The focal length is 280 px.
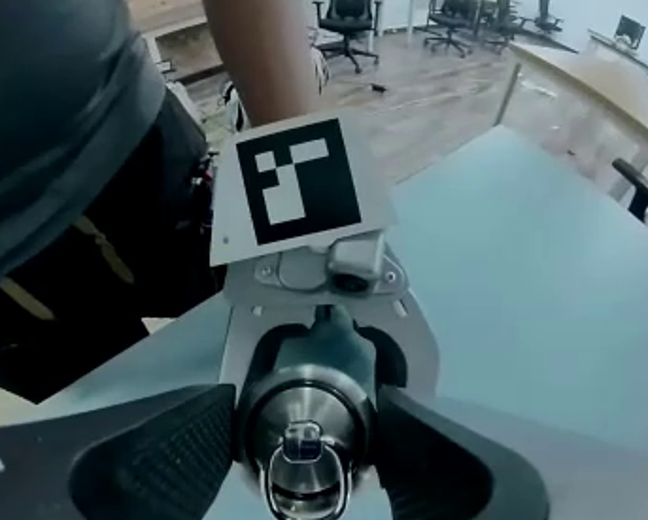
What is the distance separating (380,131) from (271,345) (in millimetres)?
2070

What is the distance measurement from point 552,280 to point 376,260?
0.931 ft

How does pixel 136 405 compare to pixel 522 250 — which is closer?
pixel 136 405

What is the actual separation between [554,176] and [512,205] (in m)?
0.143

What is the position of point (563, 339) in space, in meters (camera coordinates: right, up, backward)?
(0.246, -0.083, -0.240)

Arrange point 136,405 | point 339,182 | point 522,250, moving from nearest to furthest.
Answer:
point 136,405 < point 339,182 < point 522,250

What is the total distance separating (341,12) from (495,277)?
3455 mm

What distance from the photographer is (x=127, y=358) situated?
0.751ft

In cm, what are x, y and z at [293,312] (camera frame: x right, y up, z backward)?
(-1.6, -2.9, -15.3)

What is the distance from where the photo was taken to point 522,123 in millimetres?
2169

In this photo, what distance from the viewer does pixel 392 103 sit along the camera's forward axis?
87.15 inches

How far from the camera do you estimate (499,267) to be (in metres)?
0.290

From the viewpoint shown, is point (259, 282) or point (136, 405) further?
point (259, 282)

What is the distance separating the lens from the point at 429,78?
2.596 m

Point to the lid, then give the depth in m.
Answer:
(303, 428), 0.085 m

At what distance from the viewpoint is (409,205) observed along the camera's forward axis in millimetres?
342

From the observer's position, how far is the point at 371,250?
0.129m

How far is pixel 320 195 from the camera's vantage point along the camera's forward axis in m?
0.125
